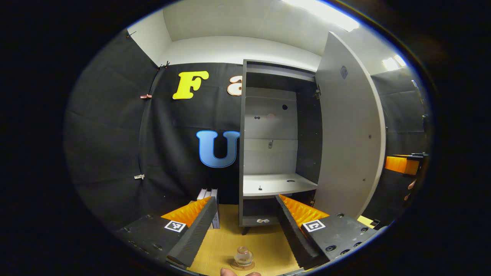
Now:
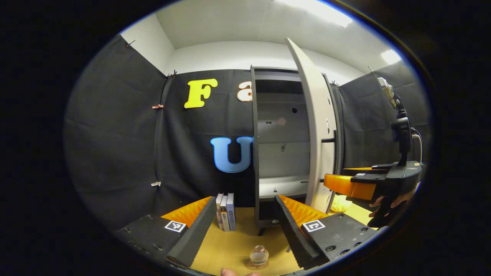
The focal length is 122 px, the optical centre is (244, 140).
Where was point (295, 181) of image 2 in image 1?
[280, 179]
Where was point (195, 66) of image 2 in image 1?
[189, 58]
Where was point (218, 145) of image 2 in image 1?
[203, 138]
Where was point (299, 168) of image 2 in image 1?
[285, 166]
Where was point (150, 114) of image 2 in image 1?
[137, 104]
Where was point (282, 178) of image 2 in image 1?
[267, 175]
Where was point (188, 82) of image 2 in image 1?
[179, 74]
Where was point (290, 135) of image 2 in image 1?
[279, 131]
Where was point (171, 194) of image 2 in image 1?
[154, 188]
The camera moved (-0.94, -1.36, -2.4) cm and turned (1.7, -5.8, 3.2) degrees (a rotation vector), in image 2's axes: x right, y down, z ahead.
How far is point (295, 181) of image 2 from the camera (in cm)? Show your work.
Match in image 1: (280, 179)
Lens distortion: too large to triangulate
Depth by eye ≈ 61.1 cm
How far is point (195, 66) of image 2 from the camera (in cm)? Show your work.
Match in image 1: (189, 58)
Lens distortion: too large to triangulate
Depth by eye ≈ 96.0 cm
